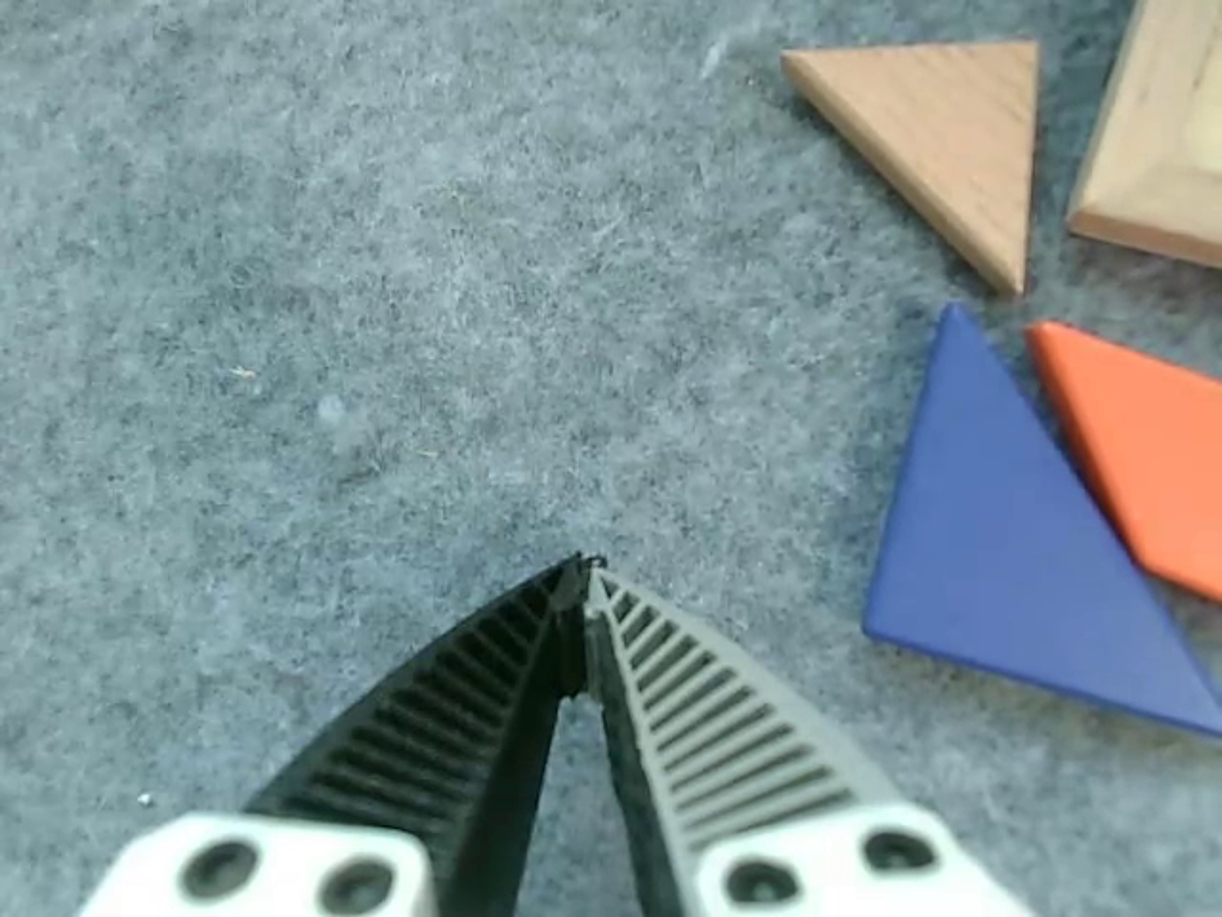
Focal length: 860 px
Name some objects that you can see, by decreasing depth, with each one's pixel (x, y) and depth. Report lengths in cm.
- wooden triangle block: [949, 127], 11.9 cm
- blue triangle block: [995, 558], 11.4 cm
- orange block: [1144, 430], 11.1 cm

